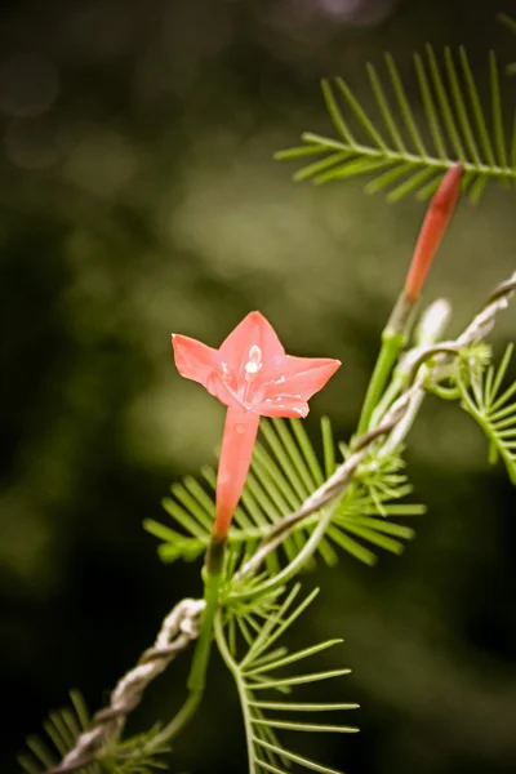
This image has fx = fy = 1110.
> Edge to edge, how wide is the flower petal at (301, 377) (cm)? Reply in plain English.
It measures about 0.7 cm.
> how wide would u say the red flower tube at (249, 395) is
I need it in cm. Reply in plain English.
I'd estimate 1.9 cm.
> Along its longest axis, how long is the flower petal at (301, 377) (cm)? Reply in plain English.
Somewhere around 1.1 cm.
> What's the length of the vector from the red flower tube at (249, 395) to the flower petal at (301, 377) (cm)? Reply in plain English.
I get 0.9 cm.
